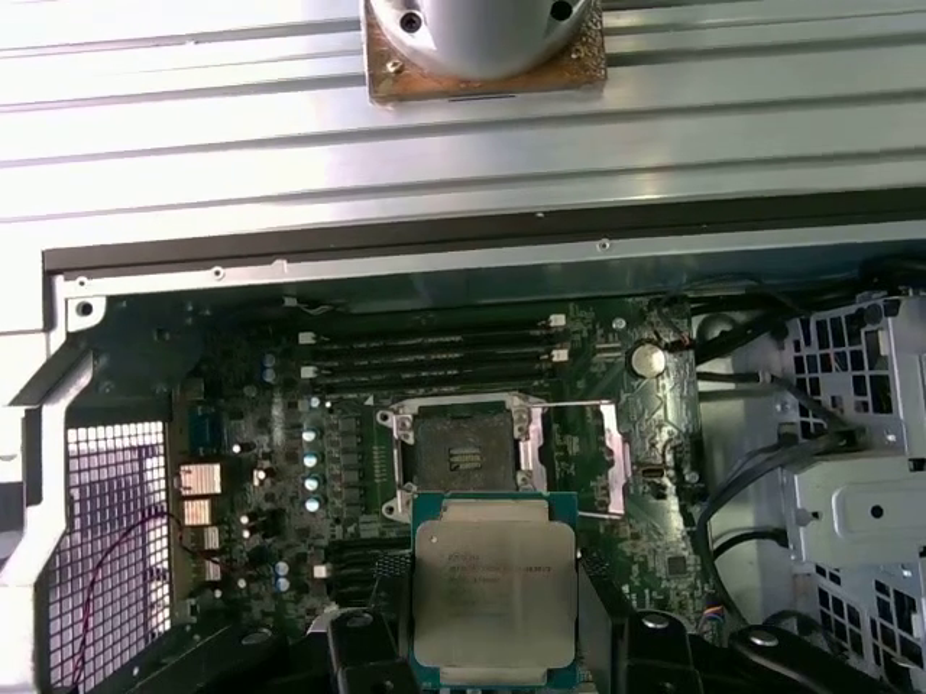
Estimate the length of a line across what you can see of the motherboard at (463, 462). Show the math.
Real size ≈ 30.1 cm
Edges: (179, 472), (699, 455)
Size in pixels = √((699 - 179)² + (472 - 455)²) = 520 px
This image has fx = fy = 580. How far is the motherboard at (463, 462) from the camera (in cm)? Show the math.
Distance = focal length · real size / size in pixels = 580 · 30.1 / 520 = 33.6 cm
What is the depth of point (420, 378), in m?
0.348
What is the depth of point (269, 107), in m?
0.387
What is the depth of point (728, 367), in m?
0.363
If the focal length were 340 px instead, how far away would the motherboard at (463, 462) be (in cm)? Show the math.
Distance = focal length · real size / size in pixels = 340 · 30.1 / 520 = 19.7 cm
